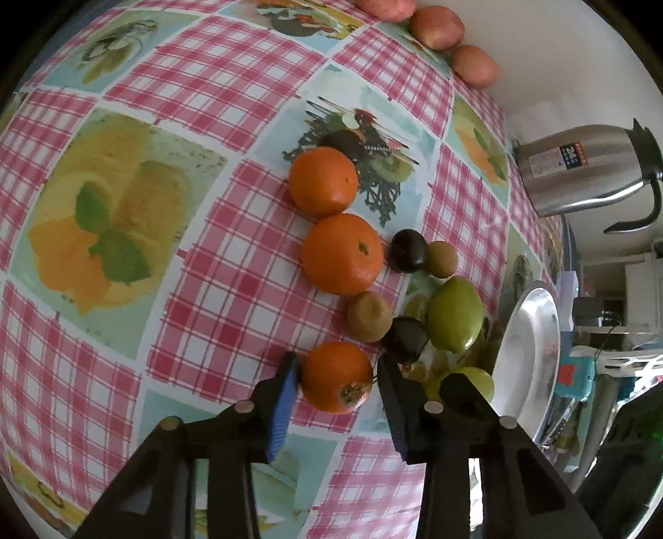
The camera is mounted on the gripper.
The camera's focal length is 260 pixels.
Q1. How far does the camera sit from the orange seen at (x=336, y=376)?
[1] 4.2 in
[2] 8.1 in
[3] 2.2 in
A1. 1

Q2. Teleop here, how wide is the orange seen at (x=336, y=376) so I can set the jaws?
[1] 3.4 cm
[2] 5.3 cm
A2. 1

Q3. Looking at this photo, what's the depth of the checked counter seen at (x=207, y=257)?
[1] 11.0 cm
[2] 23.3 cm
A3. 1

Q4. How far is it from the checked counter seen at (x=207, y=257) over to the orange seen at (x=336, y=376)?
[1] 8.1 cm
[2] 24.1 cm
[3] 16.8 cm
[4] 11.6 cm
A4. 1

